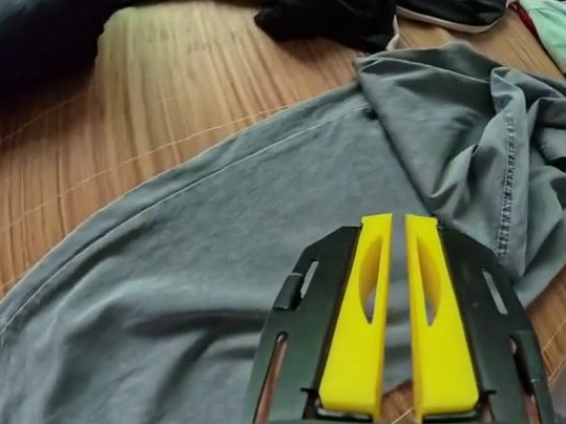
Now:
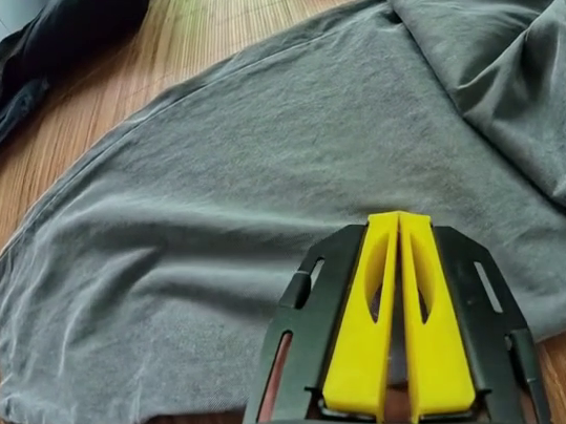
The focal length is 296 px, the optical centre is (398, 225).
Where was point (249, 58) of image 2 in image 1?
[254, 143]
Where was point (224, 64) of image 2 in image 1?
[229, 146]
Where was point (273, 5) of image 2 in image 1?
[257, 76]
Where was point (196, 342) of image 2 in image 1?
hidden
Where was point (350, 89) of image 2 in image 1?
[352, 189]
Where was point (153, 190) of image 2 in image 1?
[188, 279]
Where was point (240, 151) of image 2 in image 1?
[274, 243]
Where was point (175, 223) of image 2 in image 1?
[230, 310]
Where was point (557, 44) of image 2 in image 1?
[493, 163]
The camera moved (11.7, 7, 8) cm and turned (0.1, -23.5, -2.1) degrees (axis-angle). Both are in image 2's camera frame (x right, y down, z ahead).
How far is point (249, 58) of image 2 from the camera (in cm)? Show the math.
Same point in image 1: (254, 143)
Lens distortion: too large to triangulate
Depth: about 23.3 cm
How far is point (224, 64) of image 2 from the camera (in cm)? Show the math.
Same point in image 1: (229, 146)
Lens distortion: too large to triangulate
Depth: about 23.1 cm
